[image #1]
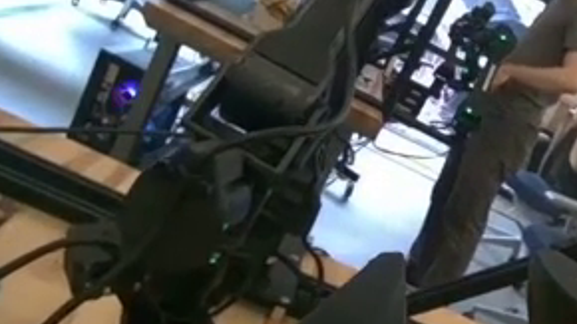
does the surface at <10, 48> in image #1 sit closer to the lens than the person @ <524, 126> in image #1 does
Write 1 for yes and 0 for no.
0
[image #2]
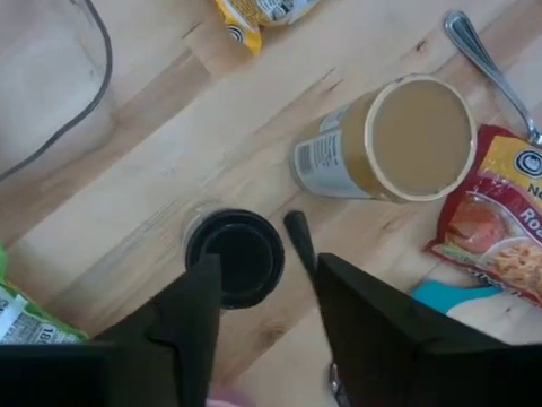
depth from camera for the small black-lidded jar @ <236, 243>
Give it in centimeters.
around 16 centimeters
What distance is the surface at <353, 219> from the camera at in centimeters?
around 29 centimeters
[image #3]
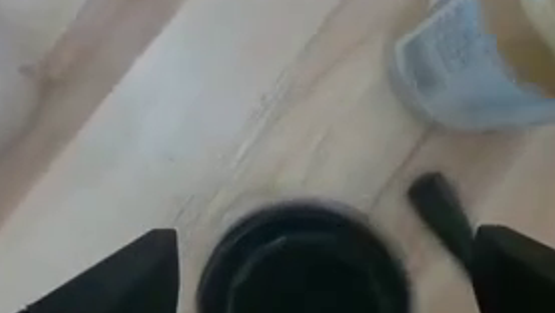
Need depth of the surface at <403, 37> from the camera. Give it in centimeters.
around 21 centimeters
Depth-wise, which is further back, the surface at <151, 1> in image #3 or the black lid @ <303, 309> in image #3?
the surface at <151, 1> in image #3
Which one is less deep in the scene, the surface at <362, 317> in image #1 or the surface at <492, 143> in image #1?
the surface at <362, 317> in image #1
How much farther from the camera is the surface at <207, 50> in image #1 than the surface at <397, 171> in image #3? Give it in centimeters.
170 centimeters
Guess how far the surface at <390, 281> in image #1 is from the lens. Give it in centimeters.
around 9 centimeters
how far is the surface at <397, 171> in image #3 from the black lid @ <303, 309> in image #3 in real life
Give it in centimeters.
around 12 centimeters
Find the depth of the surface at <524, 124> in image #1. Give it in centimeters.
around 217 centimeters
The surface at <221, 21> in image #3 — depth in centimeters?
around 23 centimeters
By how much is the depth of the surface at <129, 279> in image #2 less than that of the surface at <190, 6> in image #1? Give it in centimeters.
187 centimeters
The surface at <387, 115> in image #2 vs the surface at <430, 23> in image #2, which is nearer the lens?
the surface at <387, 115> in image #2
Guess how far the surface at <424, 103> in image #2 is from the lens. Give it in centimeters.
around 17 centimeters
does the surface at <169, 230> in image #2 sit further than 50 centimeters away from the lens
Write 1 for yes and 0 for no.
0
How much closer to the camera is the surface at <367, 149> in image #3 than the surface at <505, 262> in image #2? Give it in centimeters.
4 centimeters
